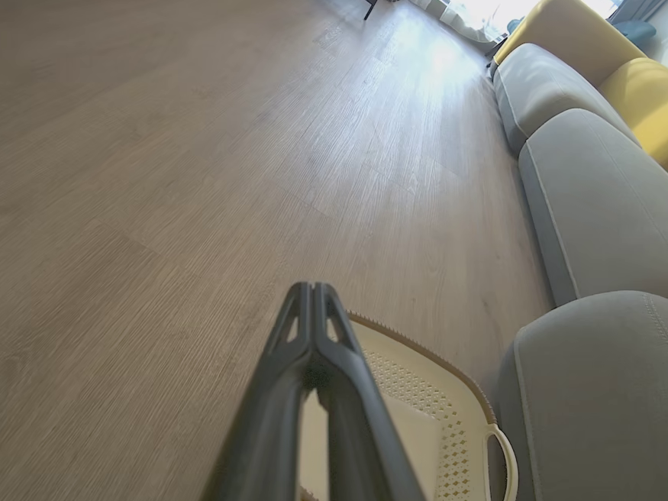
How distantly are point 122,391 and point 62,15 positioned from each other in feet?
3.02

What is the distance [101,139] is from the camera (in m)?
0.67

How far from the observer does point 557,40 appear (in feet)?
7.94

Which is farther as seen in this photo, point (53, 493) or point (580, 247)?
point (580, 247)

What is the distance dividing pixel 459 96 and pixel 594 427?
190.9 cm

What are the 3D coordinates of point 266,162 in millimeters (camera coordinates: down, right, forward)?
(-207, -159, 867)

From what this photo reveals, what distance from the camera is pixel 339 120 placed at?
3.866 feet

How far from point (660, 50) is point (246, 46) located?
3.08 meters

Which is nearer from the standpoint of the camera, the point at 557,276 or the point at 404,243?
the point at 404,243

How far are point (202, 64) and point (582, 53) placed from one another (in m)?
2.54

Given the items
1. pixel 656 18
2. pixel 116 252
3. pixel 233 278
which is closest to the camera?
pixel 116 252

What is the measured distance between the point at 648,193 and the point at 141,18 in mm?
1471

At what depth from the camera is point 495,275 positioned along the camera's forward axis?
1.06 metres

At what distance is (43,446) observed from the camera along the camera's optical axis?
37.6 centimetres

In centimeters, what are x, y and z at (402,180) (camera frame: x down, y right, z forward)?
(-21.1, 20.5, 113.2)

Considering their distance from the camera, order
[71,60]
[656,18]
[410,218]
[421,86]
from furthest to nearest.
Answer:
[656,18], [421,86], [410,218], [71,60]

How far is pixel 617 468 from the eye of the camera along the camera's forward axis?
44.4 cm

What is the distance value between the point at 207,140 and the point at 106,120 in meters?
0.20

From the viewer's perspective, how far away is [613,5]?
302.1 centimetres

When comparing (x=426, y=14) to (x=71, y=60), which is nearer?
(x=71, y=60)

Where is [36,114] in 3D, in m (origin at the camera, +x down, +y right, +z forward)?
(-0.244, -0.535, 0.635)

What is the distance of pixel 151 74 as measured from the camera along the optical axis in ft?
2.82

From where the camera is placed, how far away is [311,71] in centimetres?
132.0
